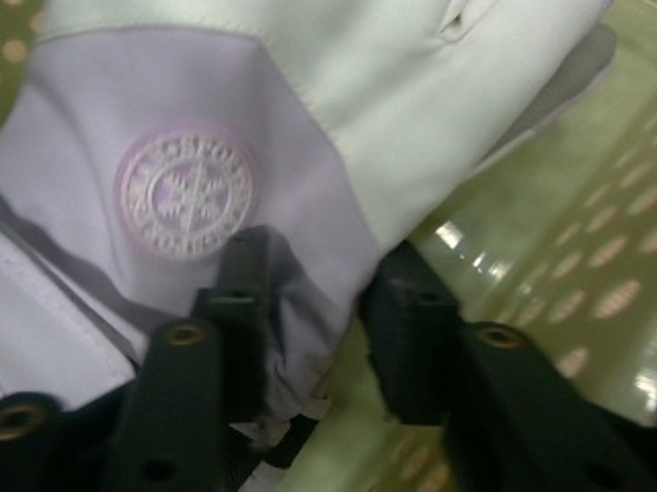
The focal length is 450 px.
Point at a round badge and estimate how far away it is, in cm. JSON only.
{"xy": [185, 191], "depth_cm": 8.5}
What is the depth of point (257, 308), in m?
0.075
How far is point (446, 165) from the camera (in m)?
0.083
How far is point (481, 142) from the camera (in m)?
0.084
